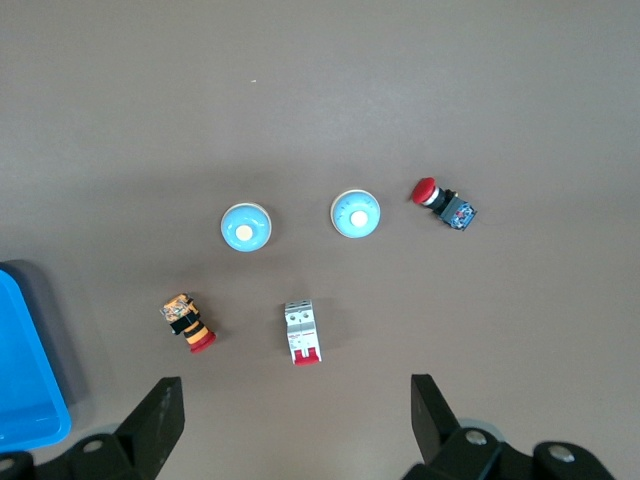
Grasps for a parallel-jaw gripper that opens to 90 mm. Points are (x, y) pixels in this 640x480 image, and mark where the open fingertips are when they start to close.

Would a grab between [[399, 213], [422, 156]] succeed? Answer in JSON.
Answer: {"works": false, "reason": "slips"}

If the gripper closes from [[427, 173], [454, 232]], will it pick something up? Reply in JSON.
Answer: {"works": true}

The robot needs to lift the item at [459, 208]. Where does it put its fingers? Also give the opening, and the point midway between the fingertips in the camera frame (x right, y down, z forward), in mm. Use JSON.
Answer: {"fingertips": [[429, 220], [455, 183]], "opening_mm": 58, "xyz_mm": [158, -52, 509]}

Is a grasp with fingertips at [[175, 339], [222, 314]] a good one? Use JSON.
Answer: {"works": true}

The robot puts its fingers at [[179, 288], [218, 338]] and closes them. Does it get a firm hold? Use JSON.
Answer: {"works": true}

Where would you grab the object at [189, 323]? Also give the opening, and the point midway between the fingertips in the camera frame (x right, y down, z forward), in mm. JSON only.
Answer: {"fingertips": [[169, 330], [208, 304]], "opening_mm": 66, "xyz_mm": [-181, 103, 525]}

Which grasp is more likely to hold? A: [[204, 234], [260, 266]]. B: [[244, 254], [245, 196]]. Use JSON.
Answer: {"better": "B", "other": "slips"}

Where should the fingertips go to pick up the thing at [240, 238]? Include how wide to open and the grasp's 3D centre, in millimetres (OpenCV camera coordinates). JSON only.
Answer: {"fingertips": [[218, 210], [274, 241]], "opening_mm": 82, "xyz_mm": [-96, -20, 496]}

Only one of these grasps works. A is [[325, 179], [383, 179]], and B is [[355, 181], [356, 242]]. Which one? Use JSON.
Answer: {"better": "B", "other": "misses"}

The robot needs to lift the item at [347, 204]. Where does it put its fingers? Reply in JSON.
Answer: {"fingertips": [[331, 232], [379, 191]]}

